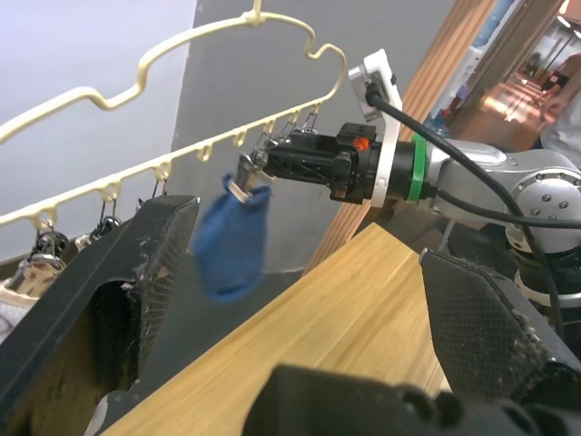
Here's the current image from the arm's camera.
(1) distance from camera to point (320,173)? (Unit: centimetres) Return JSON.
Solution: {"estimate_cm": 26.2}
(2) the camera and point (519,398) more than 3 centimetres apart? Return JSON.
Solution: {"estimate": true}
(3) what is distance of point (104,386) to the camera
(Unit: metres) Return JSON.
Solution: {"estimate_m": 0.066}
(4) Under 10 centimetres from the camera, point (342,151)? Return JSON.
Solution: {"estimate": false}
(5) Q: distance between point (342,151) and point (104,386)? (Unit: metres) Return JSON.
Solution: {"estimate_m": 0.220}
